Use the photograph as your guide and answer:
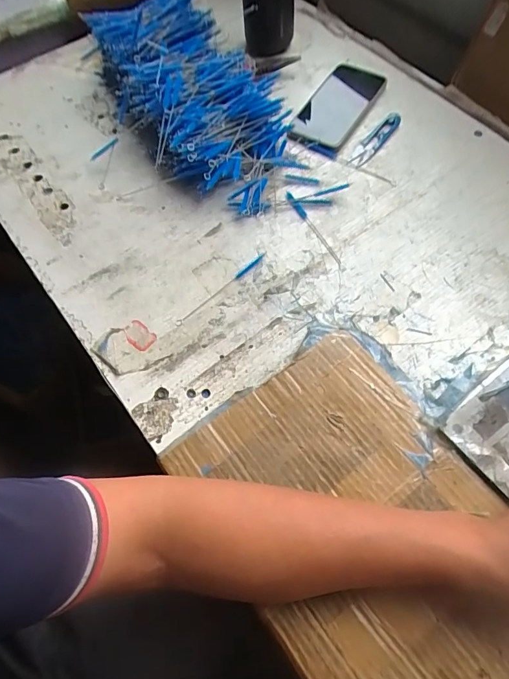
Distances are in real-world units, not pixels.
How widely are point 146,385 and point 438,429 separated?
0.278m

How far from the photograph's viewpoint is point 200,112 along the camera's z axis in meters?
0.512

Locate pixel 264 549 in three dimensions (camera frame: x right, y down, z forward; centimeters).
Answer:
(0.7, 14.5, 28.9)

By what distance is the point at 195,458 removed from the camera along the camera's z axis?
384 mm

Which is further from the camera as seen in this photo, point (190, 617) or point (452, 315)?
point (452, 315)

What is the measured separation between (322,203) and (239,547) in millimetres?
397

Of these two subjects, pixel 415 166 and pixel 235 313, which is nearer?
pixel 235 313

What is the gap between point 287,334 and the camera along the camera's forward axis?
1.447 ft

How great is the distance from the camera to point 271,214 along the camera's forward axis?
0.512 meters

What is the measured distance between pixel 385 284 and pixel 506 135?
0.307 meters

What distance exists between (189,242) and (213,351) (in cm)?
14.5

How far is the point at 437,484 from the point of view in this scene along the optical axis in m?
0.363

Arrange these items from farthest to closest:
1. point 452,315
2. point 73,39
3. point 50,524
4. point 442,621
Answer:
point 73,39
point 452,315
point 442,621
point 50,524

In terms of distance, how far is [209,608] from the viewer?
0.371 m

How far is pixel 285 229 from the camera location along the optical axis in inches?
19.86

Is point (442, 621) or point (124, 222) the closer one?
point (442, 621)

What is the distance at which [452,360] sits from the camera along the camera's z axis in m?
0.420

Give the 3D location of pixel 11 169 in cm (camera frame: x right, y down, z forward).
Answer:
(-32.2, -22.5, 57.8)

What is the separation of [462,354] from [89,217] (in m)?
0.456

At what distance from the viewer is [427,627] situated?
1.023 ft

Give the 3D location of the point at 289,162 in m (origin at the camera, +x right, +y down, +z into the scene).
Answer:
(0.043, -0.218, 0.533)

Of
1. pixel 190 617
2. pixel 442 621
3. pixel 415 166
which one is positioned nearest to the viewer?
pixel 442 621

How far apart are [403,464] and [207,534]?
0.186 metres
